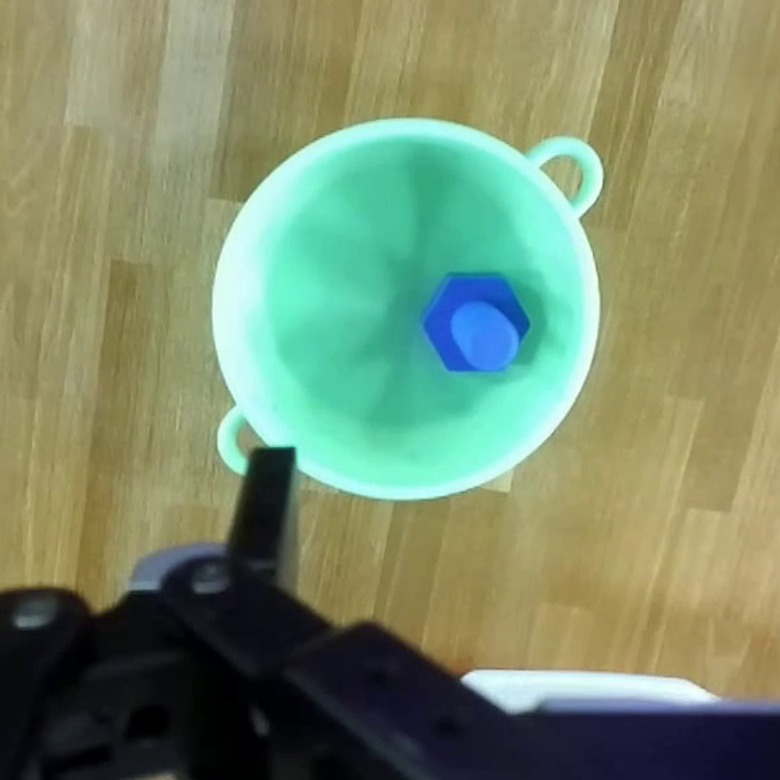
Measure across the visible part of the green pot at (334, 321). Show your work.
True span ≈ 15.7 cm
Edge pixels: (211, 306), (598, 313)
Apparent span = √((598 - 211)² + (313 - 306)²) = 387 px
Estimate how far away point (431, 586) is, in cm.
48.2
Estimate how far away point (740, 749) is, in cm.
9.1
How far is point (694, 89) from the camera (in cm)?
43.6
